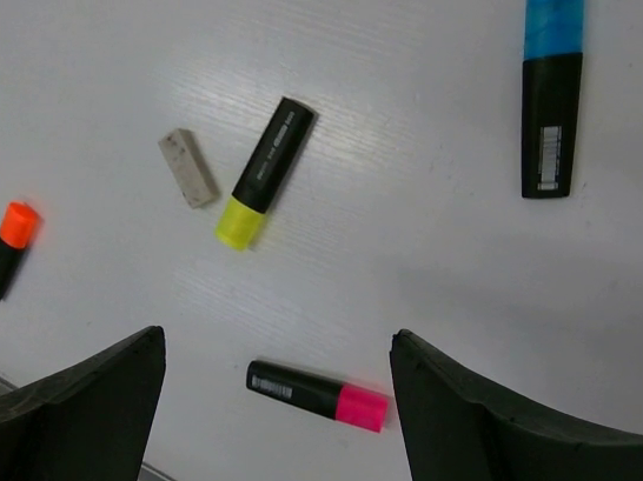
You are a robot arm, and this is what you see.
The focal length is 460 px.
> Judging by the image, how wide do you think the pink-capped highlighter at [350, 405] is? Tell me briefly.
Somewhere near 1.0 in.
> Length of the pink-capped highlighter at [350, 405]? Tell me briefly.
About 4.1 in.
